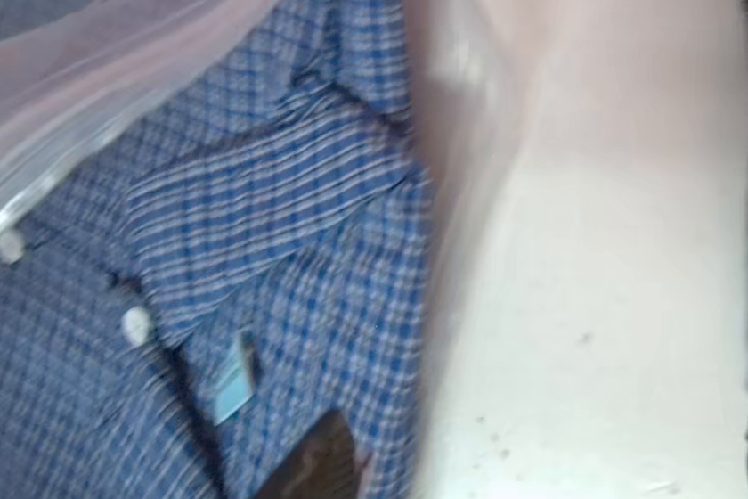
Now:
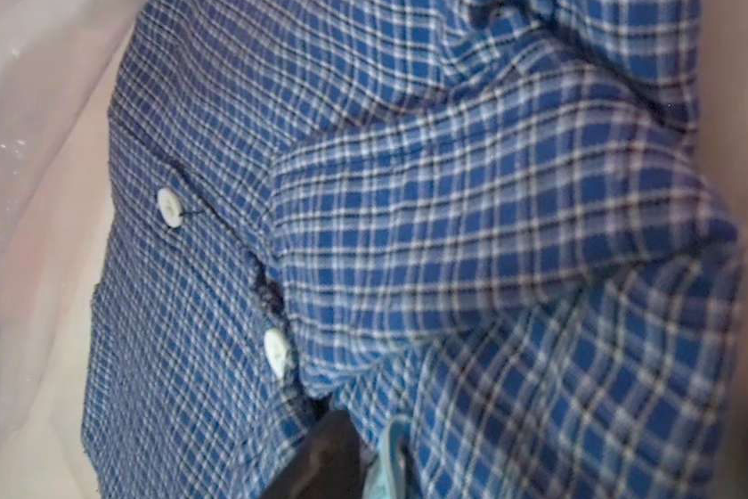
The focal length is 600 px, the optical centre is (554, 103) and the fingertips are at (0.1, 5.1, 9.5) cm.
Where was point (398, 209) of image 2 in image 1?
[241, 198]
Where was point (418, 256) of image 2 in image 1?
[259, 220]
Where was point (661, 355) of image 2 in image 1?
[396, 231]
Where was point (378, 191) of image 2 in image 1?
[225, 191]
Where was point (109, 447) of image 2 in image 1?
out of view
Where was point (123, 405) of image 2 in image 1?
out of view
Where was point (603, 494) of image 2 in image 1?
[373, 306]
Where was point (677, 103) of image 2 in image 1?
[400, 120]
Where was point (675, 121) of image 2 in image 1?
[399, 129]
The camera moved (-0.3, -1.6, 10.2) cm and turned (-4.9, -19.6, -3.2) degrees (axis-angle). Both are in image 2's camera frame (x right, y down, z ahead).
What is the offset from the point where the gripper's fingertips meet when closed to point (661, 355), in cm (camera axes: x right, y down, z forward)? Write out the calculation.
Same point in image 1: (396, 231)
Lens distortion: small
Without the rotation = (396, 231) rotated by (4.9, 19.6, 3.2) degrees = (600, 172)
Shift in y = 172 − 355 = -183 px
Pixels from centre = 172 − 103 = 69 px
Depth = (focal length × move down − pixels from centre × move ahead) ÷ shift = (600 × (-1.6) − 69 × 10.2) ÷ (-183) = (-960 − 703.8) ÷ (-183) = -1663.8 ÷ (-183) = 9.1 cm
Right of the camera ≈ 1.6 cm
Down from the camera ≈ 3.6 cm
Offset = (right, down, depth) − fingertips = (1.6, 3.6, 9.1) − (0.1, 5.1, 9.5) = (1.5, -1.5, -0.4) cm
Between the fingers? maybe
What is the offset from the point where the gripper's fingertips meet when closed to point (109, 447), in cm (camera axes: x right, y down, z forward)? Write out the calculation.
Same point in image 1: out of view, so can't triangulate
Depth by eye ≈ 25.0 cm
Right of the camera ≈ -18.6 cm
Down from the camera ≈ 13.4 cm
Offset = (right, down, depth) − fingertips = (-18.6, 13.4, 25.0) − (0.1, 5.1, 9.5) = (-18.7, 8.3, 15.5) cm
Between the fingers? no
